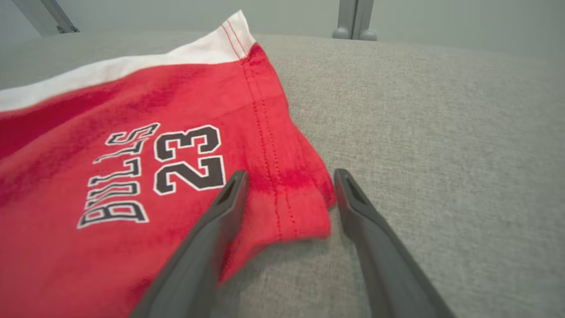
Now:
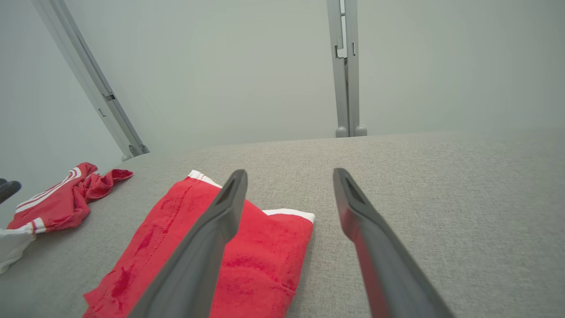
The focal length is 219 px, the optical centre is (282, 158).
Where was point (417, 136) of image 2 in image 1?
[473, 54]
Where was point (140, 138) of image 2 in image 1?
[68, 17]
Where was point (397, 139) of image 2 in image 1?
[435, 54]
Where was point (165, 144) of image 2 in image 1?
[102, 27]
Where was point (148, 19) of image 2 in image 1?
out of view
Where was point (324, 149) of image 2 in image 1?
[293, 54]
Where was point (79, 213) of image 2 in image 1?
out of view
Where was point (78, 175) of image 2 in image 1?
out of view
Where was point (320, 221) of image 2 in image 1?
hidden
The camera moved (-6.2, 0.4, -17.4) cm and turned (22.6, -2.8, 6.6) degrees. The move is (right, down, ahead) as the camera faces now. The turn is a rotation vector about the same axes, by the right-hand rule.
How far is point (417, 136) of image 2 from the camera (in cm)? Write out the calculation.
In image 1: (473, 54)
Lens distortion: too large to triangulate
Estimated depth ≈ 38.4 cm
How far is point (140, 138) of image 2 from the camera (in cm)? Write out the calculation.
In image 1: (68, 17)
Lens distortion: too large to triangulate
Estimated depth ≈ 107.3 cm
